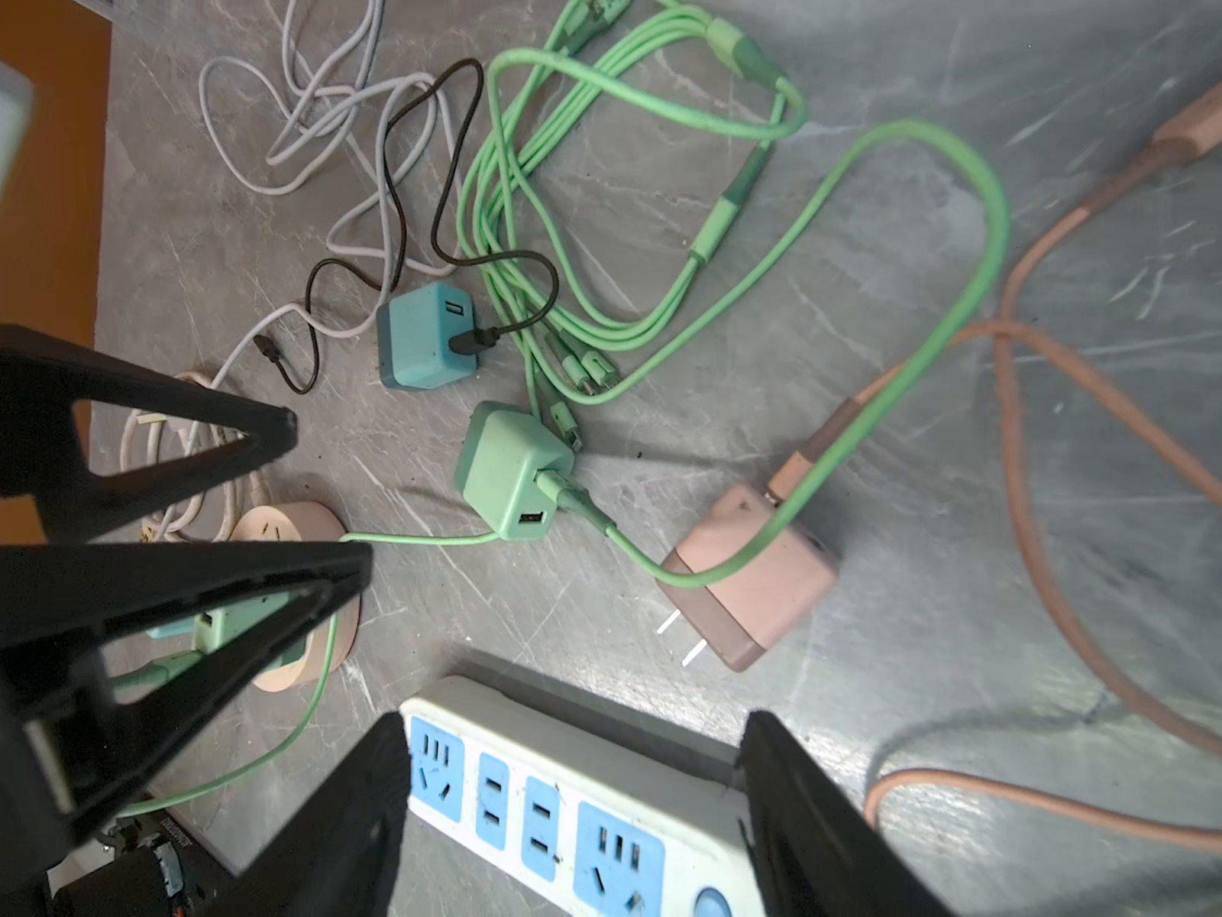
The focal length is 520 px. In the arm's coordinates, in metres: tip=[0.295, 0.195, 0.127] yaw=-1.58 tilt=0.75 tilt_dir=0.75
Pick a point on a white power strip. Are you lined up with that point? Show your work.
White power strip: pixel (609, 832)
Spot straight below the gripper: (712, 619)
Error right in the image ≈ -0.037 m
Error up in the image ≈ -0.074 m
Image right, in the arm's axes = (cos(yaw), sin(yaw)) = (cos(-1.58), sin(-1.58)) = (-0.009, -1.000)
Image up, in the arm's axes = (-sin(yaw), cos(yaw)) = (1.000, -0.009)
Move = error right × image right + error up × image up = -0.037 × (-0.009, -1.000) + (-0.074) × (1.000, -0.009) = (-0.074, 0.038) m
Target = tip + move = (0.295, 0.195) + (-0.074, 0.038) = (0.221, 0.233) m
Distance to move = √((-0.074)² + 0.038²) = 0.083 m
Lined up (within 0.02 m)? 0.083 ≥ 0.02, so no
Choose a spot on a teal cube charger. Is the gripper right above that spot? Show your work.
Teal cube charger: pixel (431, 313)
Spot straight below the gripper: (712, 619)
Error right in the image ≈ -0.127 m
Error up in the image ≈ 0.113 m
Image right, in the arm's axes = (cos(yaw), sin(yaw)) = (cos(-1.58), sin(-1.58)) = (-0.009, -1.000)
Image up, in the arm's axes = (-sin(yaw), cos(yaw)) = (1.000, -0.009)
Move = error right × image right + error up × image up = -0.127 × (-0.009, -1.000) + 0.113 × (1.000, -0.009) = (0.114, 0.126) m
Target = tip + move = (0.295, 0.195) + (0.114, 0.126) = (0.409, 0.321) m
Distance to move = √(0.114² + 0.126²) = 0.170 m
Lined up (within 0.02 m)? 0.170 ≥ 0.02, so no
